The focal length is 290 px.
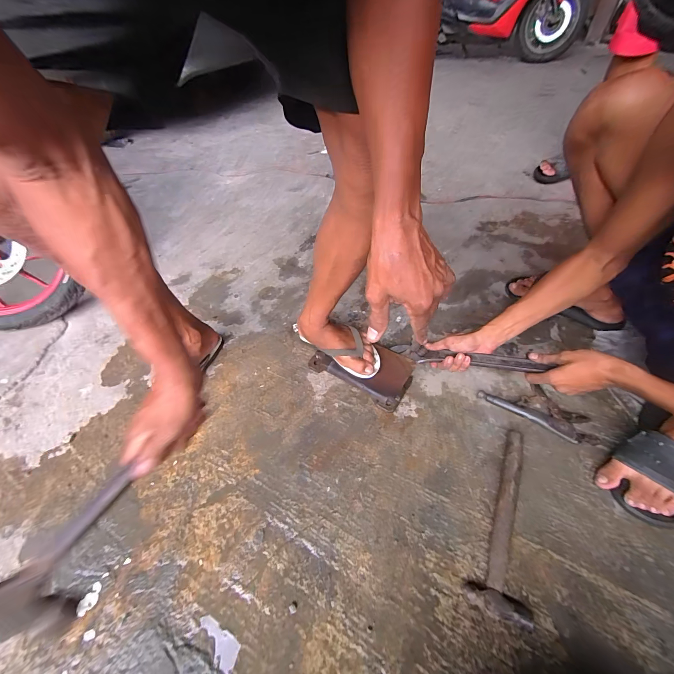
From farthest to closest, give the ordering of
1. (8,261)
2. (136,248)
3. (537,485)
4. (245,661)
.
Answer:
(8,261)
(537,485)
(245,661)
(136,248)

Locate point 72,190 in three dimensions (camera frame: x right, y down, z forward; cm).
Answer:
(-24.3, -13.4, 27.0)

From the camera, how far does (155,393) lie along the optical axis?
34.4 centimetres

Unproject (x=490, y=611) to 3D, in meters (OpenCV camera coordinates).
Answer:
(0.220, 0.392, 0.421)

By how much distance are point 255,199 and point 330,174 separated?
1.305 feet

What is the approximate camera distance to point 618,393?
0.634 meters

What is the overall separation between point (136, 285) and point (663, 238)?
2.515 feet

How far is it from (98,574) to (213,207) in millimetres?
1357

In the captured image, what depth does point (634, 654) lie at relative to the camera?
40.5cm

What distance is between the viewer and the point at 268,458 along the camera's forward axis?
0.606 metres

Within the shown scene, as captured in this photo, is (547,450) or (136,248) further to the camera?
(547,450)

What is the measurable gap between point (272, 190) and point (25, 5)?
1.227 metres

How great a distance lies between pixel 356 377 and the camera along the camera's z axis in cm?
65.3

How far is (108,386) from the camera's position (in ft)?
2.485

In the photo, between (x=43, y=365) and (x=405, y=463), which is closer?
(x=405, y=463)

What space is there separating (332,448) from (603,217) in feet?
2.160

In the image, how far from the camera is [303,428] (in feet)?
2.107

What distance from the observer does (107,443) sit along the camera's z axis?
661 millimetres

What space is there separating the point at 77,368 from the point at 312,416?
68.6 centimetres

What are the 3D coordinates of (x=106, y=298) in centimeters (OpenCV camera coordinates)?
(-23.9, -3.9, 30.5)

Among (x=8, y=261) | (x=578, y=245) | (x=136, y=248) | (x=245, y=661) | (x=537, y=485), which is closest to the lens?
(x=136, y=248)

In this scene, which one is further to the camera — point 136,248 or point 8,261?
point 8,261

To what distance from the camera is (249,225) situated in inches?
48.86
